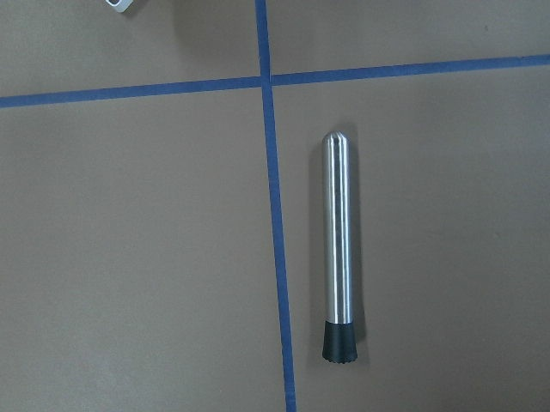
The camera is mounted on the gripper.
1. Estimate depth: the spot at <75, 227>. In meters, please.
0.381 m.
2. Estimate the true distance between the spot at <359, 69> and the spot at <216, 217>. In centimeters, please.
19.2 cm.
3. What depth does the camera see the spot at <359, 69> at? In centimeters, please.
36.8 cm.
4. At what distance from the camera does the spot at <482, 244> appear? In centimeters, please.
37.8 cm.
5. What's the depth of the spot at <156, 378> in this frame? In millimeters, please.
391 mm.
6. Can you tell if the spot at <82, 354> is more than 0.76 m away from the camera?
No.
